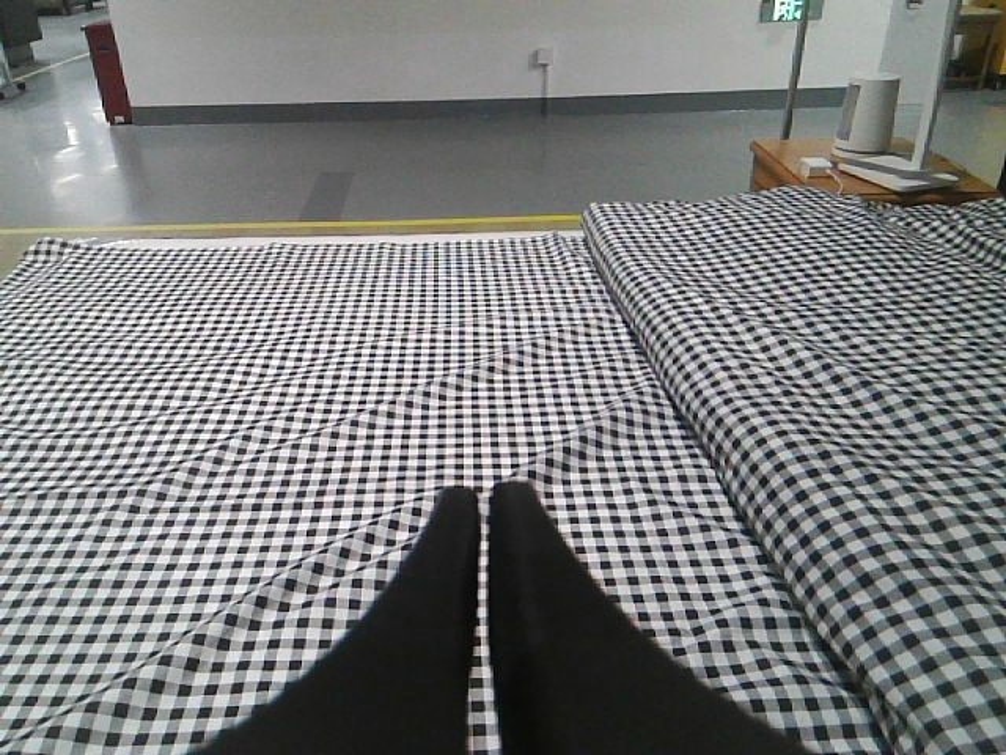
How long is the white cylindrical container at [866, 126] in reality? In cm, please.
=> 18.7 centimeters
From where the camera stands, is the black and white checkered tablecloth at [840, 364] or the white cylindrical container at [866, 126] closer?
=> the black and white checkered tablecloth
